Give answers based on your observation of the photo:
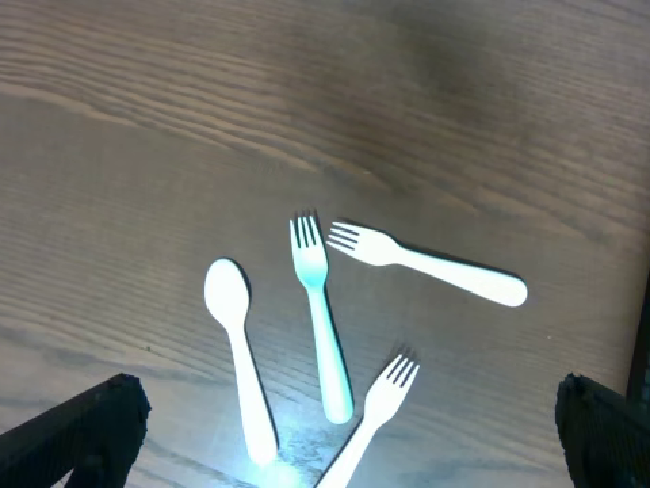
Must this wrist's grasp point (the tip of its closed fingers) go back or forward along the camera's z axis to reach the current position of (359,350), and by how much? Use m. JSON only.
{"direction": "forward", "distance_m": 0.248}

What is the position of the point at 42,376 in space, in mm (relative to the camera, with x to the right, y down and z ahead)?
(-224, 105, 357)

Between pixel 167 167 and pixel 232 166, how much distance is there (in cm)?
5.4

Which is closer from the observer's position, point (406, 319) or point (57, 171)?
point (406, 319)

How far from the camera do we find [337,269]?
1.152 feet

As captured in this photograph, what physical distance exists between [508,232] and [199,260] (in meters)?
0.25

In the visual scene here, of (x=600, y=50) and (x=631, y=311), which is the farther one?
(x=600, y=50)

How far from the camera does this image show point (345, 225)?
0.35 metres

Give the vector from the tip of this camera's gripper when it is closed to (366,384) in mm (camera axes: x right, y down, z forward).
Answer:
(29, 75, 245)

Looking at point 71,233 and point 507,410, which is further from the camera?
point 71,233

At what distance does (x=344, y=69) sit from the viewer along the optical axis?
369 mm

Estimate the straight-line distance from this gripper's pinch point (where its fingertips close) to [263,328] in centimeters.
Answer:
26.2

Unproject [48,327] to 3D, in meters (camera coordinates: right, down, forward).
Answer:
(-0.222, 0.067, 0.361)

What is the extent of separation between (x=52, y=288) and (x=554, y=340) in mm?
404

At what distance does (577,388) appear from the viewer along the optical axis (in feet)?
0.27

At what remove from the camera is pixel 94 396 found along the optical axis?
8.5cm

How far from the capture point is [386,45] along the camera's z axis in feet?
1.21

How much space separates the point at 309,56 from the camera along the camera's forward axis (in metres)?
0.37

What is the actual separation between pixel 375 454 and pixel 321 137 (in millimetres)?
254

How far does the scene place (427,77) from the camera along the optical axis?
36.4 centimetres

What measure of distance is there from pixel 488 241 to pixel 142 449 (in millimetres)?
316

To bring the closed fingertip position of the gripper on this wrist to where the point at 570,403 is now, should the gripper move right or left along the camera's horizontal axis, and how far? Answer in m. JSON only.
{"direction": "right", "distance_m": 0.045}

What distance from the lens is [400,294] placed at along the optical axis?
0.35 meters

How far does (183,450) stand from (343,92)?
31.3 cm

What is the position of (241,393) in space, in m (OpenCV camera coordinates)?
(-0.064, 0.116, 0.344)
